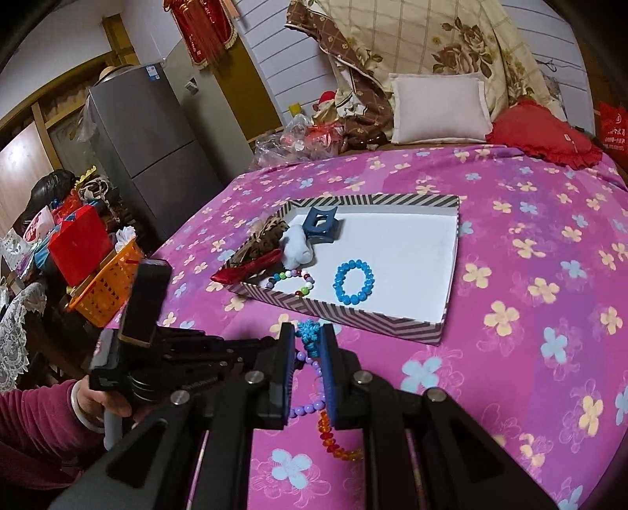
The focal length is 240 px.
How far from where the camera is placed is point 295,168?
2.735 ft

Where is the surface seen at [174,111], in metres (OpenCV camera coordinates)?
(-0.829, -1.010, 1.137)

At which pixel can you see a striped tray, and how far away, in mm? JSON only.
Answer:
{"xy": [393, 320], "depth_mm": 194}

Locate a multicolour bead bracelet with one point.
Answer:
[291,281]

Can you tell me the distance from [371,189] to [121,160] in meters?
1.33

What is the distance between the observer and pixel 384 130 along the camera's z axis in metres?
0.79

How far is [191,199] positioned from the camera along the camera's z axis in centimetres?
137.4

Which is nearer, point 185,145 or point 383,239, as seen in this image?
point 383,239

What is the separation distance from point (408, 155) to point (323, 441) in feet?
2.08

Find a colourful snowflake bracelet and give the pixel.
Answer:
[308, 334]

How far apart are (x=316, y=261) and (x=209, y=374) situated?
23.2 centimetres

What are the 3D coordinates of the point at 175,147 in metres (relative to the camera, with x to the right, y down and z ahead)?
(-0.796, -0.756, 1.207)

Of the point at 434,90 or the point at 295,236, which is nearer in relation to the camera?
the point at 295,236

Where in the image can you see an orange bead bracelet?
(328, 442)

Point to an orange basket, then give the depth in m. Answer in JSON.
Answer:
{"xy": [106, 283], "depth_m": 0.510}

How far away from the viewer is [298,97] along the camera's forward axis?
3.531 ft

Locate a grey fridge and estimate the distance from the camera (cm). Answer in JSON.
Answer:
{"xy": [149, 145], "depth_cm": 107.1}

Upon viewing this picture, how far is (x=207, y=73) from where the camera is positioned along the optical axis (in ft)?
3.91

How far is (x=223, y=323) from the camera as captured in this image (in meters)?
0.33

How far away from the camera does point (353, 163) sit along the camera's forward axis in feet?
2.11

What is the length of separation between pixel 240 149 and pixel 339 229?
4.995 feet

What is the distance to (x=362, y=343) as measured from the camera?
0.740 ft

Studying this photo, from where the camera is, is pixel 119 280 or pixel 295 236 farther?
pixel 119 280
